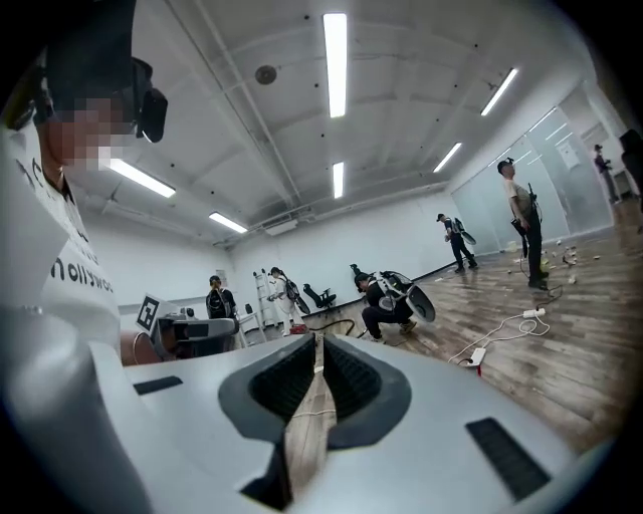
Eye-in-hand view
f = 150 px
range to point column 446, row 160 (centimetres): 282.6
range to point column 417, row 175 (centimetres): 373.8
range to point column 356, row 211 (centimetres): 464.5
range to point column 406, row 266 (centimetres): 428.3
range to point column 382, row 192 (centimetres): 417.7
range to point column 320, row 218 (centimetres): 442.5
